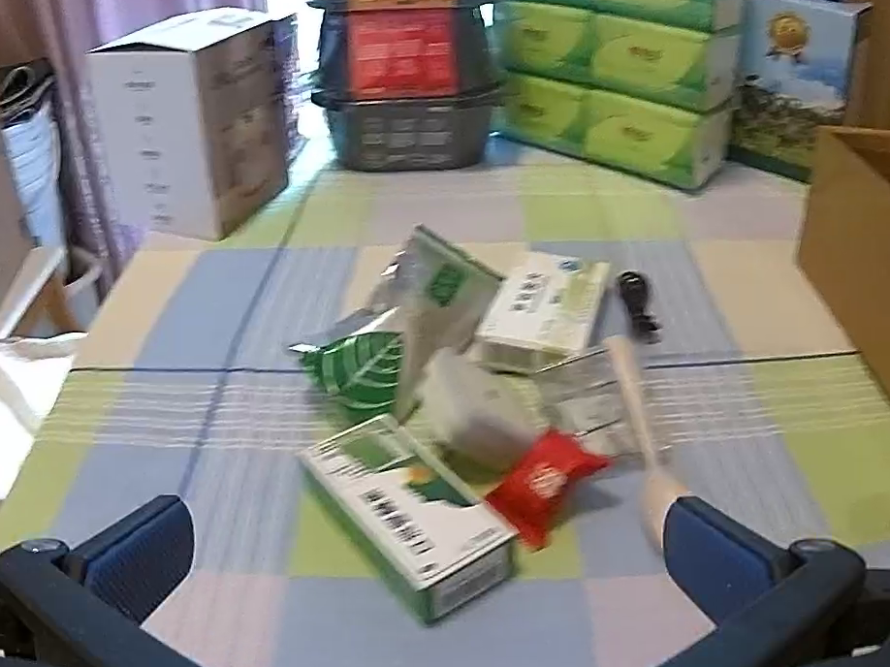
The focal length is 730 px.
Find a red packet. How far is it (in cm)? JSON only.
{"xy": [547, 484], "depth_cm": 36.3}
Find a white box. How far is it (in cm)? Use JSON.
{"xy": [542, 307], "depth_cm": 50.1}
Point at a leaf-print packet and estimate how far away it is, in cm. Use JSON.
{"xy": [363, 372], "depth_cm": 44.3}
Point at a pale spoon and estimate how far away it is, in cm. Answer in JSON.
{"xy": [649, 428], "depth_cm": 40.2}
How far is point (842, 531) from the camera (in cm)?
34.9
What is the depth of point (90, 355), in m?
0.513
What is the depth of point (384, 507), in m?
0.348
